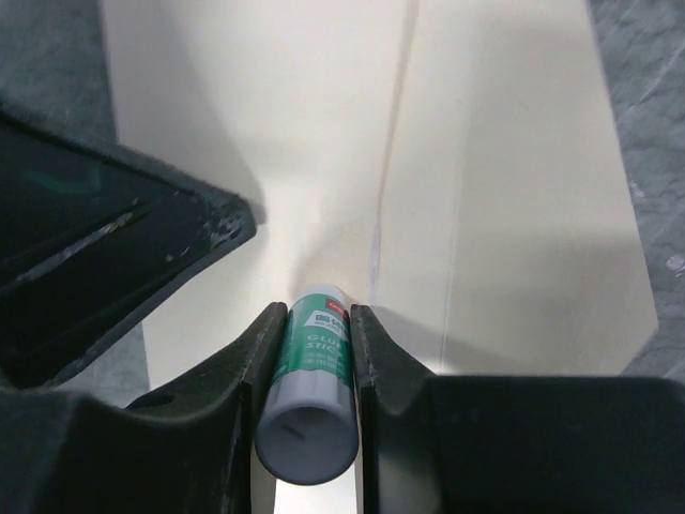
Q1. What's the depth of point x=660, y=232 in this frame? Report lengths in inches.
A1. 5.8 inches

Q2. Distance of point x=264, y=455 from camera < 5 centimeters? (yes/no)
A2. No

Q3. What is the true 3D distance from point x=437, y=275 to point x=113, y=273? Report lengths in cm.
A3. 9.9 centimeters

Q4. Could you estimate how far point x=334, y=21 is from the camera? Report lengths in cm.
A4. 13.5 centimeters

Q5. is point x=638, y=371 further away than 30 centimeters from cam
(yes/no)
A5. No

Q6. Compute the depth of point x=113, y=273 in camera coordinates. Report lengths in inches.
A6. 4.5 inches

